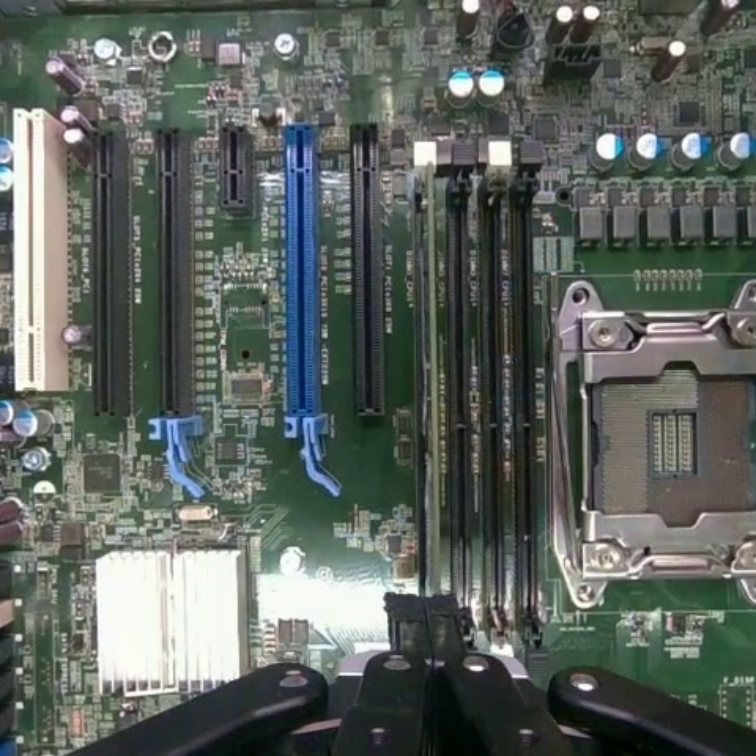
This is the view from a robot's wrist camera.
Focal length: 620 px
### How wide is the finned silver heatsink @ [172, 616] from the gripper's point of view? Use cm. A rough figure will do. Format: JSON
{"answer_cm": 5}

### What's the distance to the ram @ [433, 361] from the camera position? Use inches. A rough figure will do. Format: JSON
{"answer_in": 8}

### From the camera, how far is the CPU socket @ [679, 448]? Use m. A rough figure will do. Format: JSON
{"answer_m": 0.19}

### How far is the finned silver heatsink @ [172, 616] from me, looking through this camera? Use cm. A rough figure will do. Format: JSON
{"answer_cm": 19}

